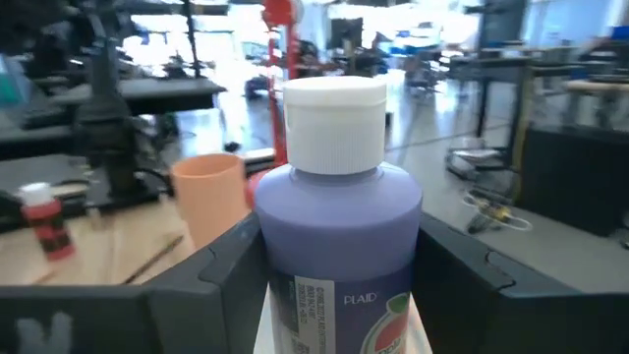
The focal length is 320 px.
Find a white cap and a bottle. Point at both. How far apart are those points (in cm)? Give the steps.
White cap: at (335, 104), depth ≈ 7.2 cm
Bottle: at (339, 200), depth ≈ 7.8 cm
Difference in the image plane ≈ 2.2 cm
Depth difference = 7.8 - 7.2 = 0.6 cm
Straight-line distance = sqrt(difference in the image plane^2 + depth difference^2) = sqrt(2.2^2 + 0.6^2) = 2.3 cm
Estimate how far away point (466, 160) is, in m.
2.715
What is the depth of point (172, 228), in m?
0.479
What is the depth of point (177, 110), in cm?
94.2
